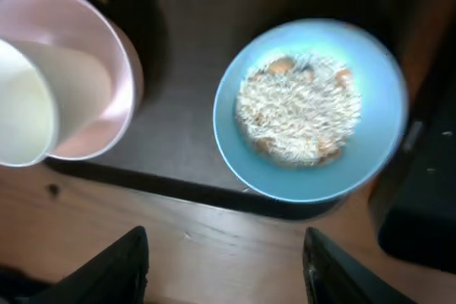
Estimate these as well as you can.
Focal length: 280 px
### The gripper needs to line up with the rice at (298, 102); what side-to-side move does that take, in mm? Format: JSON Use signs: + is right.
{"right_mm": 58}

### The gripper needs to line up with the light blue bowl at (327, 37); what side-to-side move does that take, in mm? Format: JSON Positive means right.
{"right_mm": 65}

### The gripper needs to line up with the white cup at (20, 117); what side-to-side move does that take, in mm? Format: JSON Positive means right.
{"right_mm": -125}

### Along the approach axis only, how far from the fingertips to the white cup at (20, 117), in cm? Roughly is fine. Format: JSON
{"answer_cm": 9}

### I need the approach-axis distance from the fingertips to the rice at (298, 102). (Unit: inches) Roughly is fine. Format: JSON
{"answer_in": 5}

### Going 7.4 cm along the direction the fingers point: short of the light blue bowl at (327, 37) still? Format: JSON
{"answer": true}

